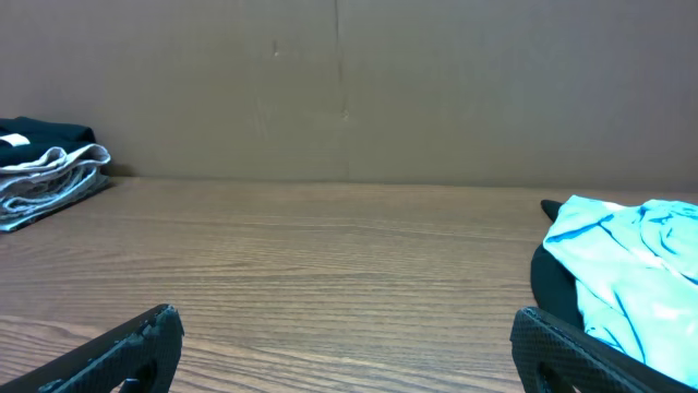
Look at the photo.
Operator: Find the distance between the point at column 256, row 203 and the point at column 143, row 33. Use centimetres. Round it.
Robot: 33
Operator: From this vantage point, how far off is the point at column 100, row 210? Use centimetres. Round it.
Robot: 60
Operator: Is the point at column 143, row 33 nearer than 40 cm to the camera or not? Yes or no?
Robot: no
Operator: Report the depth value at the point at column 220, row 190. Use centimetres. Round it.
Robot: 65
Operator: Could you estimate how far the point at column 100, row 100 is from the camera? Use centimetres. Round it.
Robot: 66
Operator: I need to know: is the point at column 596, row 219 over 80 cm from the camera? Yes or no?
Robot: no
